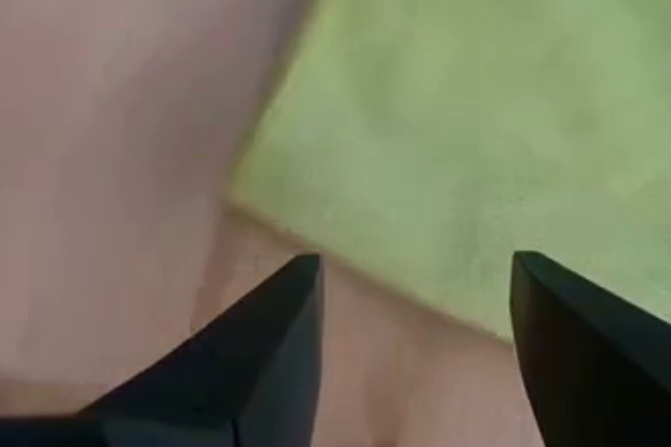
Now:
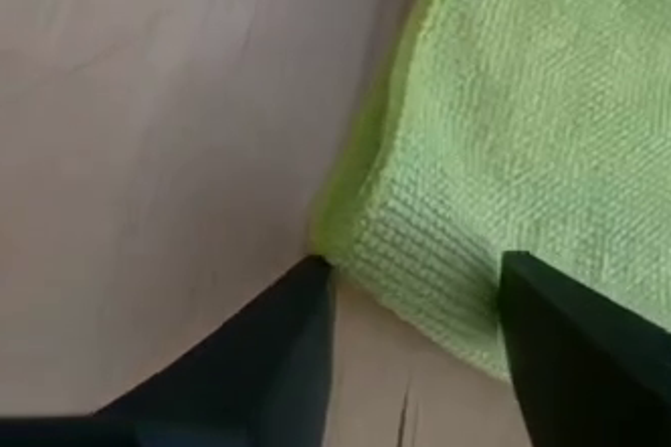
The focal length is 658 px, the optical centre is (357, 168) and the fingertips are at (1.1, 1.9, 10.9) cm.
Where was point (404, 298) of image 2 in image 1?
[305, 224]
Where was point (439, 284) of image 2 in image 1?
[339, 214]
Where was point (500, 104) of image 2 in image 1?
[391, 66]
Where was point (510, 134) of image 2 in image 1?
[398, 94]
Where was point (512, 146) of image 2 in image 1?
[400, 107]
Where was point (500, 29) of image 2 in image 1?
[391, 5]
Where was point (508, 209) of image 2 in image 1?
[396, 157]
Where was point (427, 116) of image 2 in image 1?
[328, 76]
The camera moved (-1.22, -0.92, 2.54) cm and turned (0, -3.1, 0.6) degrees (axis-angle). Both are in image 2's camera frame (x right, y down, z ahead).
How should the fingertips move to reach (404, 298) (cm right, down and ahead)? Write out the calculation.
Same point in image 1: (305, 224)
Lens distortion: small
With the camera's turn undone = (305, 224) rotated by (0, 3.1, -0.6) degrees = (341, 224)
Disparity in y = 224 − 298 = -74 px
Pixels from centre = 224 − 168 = 56 px
Depth = (focal length × move down − pixels from centre × move ahead) / disparity = (658 × (-0.92) − 56 × 2.54) / (-74) = (-605.36 − 142.24) / (-74) = -747.6 / (-74) = 10.1 cm
Right of the camera = (x − centre x) × depth / focal length = (404 − 357) × 10.1 / 658 = 0.7 cm
Down from the camera = (y − centre y) × depth / focal length = (298 − 168) × 10.1 / 658 = 2.0 cm
From the fingertips = (right, down, depth) − fingertips = (0.7, 2.0, 10.1) − (1.1, 1.9, 10.9) = (-0.4, 0.1, -0.8) cm
Would closing now pinch that exact spot? yes
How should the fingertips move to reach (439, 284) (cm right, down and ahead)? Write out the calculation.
Same point in image 1: (339, 214)
Lens distortion: small
With the camera's turn undone = (339, 214) rotated by (0, 3.1, -0.6) degrees = (375, 214)
Disparity in y = 214 − 284 = -70 px
Pixels from centre = 214 − 168 = 46 px
Depth = (focal length × move down − pixels from centre × move ahead) / disparity = (658 × (-0.92) − 46 × 2.54) / (-70) = (-605.36 − 116.84) / (-70) = -722.2 / (-70) = 10.3 cm
Right of the camera = (x − centre x) × depth / focal length = (439 − 357) × 10.3 / 658 = 1.3 cm
Down from the camera = (y − centre y) × depth / focal length = (284 − 168) × 10.3 / 658 = 1.8 cm
From the fingertips = (right, down, depth) − fingertips = (1.3, 1.8, 10.3) − (1.1, 1.9, 10.9) = (0.2, -0.1, -0.6) cm
Would closing now pinch that exact spot? yes
